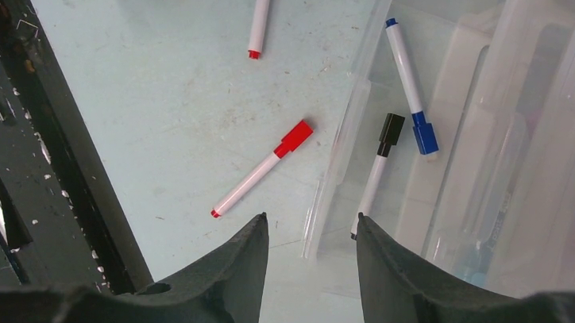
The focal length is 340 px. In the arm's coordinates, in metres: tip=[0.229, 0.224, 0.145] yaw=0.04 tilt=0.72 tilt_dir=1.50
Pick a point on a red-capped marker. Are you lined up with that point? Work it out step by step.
Red-capped marker: pixel (297, 135)
Spot straight below the gripper: (298, 174)
Offset right in the image ≈ -0.001 m
Offset up in the image ≈ 0.033 m
Image right, in the arm's axes = (cos(yaw), sin(yaw)) = (cos(0.04), sin(0.04)) = (0.999, 0.040)
Image up, in the arm's axes = (-sin(yaw), cos(yaw)) = (-0.040, 0.999)
Move = offset right × image right + offset up × image up = -0.001 × (0.999, 0.040) + 0.033 × (-0.040, 0.999) = (-0.002, 0.033) m
New position = tip + move = (0.229, 0.224) + (-0.002, 0.033) = (0.227, 0.257) m
Length of the move = √((-0.002)² + 0.033²) = 0.033 m
Lined up (within 0.02 m)? 0.033 ≥ 0.02, so no
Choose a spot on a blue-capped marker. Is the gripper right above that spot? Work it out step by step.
Blue-capped marker: pixel (423, 130)
Spot straight below the gripper: (298, 174)
Offset right in the image ≈ 0.097 m
Offset up in the image ≈ 0.036 m
Image right, in the arm's axes = (cos(yaw), sin(yaw)) = (cos(0.04), sin(0.04)) = (0.999, 0.040)
Image up, in the arm's axes = (-sin(yaw), cos(yaw)) = (-0.040, 0.999)
Move = offset right × image right + offset up × image up = 0.097 × (0.999, 0.040) + 0.036 × (-0.040, 0.999) = (0.095, 0.040) m
New position = tip + move = (0.229, 0.224) + (0.095, 0.040) = (0.324, 0.264) m
Length of the move = √(0.095² + 0.040²) = 0.103 m
Lined up (within 0.02 m)? 0.103 ≥ 0.02, so no
